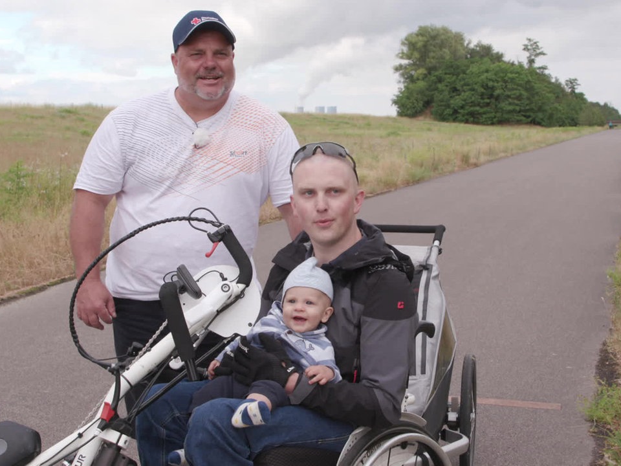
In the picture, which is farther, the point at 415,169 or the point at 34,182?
the point at 415,169

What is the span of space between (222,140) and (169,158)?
232 millimetres

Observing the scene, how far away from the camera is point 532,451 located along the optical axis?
167 inches

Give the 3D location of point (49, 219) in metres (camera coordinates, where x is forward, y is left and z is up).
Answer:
(9.62, 3.21, 0.17)

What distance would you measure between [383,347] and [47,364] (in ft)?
12.9

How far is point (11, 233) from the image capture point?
344 inches

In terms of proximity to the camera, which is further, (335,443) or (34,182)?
(34,182)

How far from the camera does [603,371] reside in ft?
17.5

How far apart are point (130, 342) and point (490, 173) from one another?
61.0ft

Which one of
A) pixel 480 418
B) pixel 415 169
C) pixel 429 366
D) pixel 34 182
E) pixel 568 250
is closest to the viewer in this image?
pixel 429 366

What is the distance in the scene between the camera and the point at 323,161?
2.64 m

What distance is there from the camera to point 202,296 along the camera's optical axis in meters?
2.32

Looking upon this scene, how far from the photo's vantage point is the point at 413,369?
9.64 ft

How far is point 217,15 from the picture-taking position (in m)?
3.09

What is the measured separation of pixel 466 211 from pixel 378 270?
36.0ft

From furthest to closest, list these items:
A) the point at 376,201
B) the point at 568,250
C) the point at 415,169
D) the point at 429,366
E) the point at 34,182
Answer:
the point at 415,169, the point at 376,201, the point at 34,182, the point at 568,250, the point at 429,366

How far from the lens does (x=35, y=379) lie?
212 inches

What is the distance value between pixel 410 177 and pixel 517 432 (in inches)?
554

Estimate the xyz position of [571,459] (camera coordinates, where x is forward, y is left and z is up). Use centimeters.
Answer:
(408, -137, -118)

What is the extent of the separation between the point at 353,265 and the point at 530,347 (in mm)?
3891

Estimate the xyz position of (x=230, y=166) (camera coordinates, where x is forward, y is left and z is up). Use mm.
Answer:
(3225, 330, 276)

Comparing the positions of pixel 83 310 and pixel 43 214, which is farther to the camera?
pixel 43 214

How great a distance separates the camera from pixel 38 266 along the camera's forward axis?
8.29 metres
